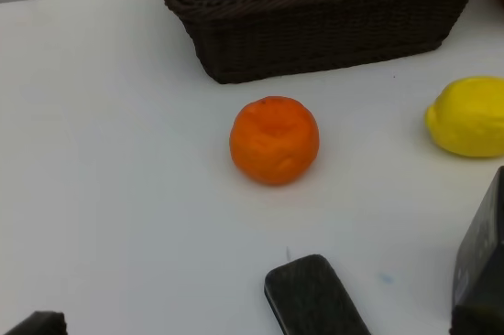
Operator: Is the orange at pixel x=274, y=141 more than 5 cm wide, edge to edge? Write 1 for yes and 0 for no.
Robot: 1
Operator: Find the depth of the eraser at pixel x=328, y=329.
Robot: 15.7 in
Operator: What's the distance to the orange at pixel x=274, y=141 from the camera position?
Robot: 17.9 in
